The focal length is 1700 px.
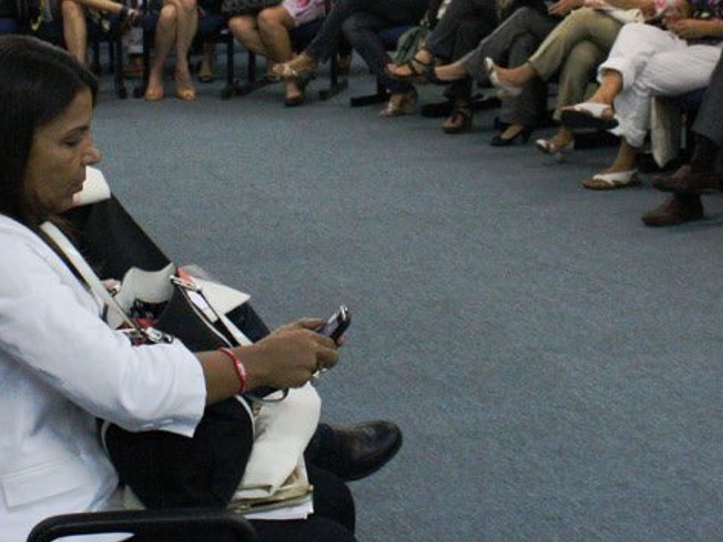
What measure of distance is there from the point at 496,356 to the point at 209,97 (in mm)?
5254

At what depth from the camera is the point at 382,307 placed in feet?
16.2

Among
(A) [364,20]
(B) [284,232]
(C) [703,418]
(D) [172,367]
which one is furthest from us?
(A) [364,20]

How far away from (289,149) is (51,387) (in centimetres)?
566

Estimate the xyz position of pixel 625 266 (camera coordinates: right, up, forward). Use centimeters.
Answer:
(84, 2, 540)

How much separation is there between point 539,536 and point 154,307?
1.17 m

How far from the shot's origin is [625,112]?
6654mm

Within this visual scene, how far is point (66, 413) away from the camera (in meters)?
2.08

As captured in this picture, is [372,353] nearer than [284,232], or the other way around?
[372,353]

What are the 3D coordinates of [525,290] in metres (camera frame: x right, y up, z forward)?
(0.49, -0.06, 5.09)

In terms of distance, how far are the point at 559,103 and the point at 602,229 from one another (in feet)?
5.02

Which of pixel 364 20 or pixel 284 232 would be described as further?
pixel 364 20

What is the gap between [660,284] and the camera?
5.17 m

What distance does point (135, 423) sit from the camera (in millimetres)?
1997

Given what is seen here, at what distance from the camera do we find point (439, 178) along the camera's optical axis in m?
6.89

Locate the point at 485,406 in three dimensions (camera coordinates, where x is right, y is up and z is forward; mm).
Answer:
(293, -318, 4032)

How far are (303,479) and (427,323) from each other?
258cm

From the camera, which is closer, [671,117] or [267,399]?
[267,399]

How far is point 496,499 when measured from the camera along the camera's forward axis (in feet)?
11.3

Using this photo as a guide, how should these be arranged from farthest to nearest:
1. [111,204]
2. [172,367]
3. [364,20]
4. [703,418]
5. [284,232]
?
[364,20] > [284,232] > [703,418] > [111,204] > [172,367]

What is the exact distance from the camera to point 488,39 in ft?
25.4

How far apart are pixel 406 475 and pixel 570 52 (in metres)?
4.02

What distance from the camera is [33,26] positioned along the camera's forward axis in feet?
29.1
